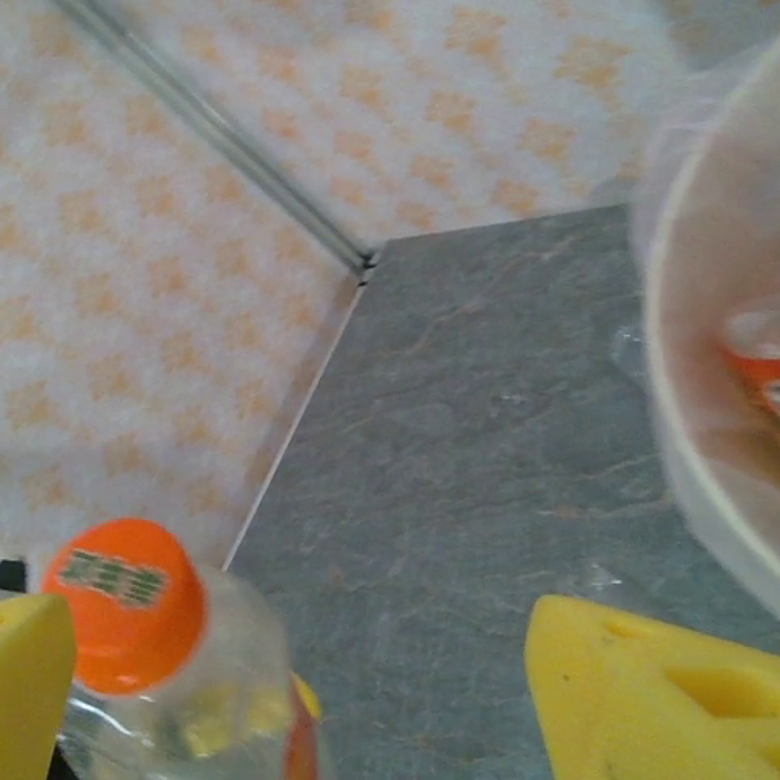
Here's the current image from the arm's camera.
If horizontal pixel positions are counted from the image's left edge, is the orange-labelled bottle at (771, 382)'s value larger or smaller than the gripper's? larger
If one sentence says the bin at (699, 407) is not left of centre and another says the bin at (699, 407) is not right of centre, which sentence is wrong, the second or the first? the second
